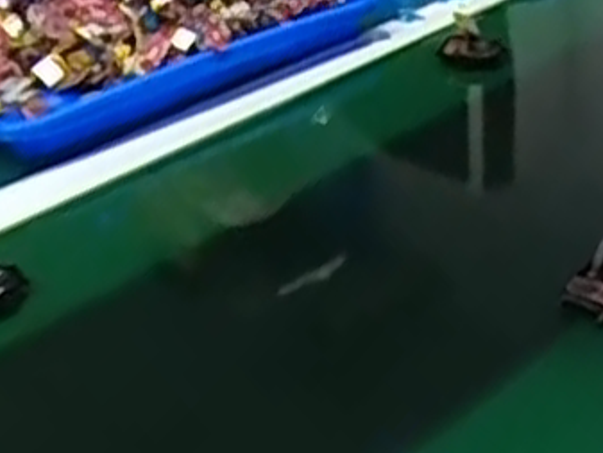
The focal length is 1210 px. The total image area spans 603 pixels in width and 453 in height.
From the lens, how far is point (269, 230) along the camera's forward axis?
1.53m

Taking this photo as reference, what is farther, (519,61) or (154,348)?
(519,61)

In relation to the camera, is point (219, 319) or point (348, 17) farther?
point (219, 319)

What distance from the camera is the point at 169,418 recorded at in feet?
4.58

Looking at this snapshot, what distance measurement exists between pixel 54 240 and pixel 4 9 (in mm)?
320

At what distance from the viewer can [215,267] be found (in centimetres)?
143.8

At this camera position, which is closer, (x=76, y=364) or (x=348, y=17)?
(x=348, y=17)

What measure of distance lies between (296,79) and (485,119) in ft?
5.42

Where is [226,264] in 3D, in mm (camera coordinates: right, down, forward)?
(-89, 45, 1449)

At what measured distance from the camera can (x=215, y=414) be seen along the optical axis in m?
1.40

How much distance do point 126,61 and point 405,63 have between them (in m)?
0.20

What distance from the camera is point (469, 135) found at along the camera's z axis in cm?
247.8

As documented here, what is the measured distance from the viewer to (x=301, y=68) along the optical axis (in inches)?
33.82

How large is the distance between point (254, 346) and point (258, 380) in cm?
4.2

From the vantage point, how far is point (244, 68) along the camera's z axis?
0.82 metres

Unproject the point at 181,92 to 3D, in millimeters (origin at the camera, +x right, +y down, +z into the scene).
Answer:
(-78, -87, 795)

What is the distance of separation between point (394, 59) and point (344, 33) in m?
0.05

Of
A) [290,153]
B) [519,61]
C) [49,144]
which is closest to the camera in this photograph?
[49,144]

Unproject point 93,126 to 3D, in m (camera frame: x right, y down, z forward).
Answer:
(-0.131, -0.064, 0.780)

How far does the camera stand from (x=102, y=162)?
745mm

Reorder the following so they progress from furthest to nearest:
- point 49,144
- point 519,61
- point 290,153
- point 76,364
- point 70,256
point 519,61 > point 76,364 > point 290,153 > point 49,144 > point 70,256

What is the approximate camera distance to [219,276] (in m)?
1.43

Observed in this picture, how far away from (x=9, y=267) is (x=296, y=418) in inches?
31.66
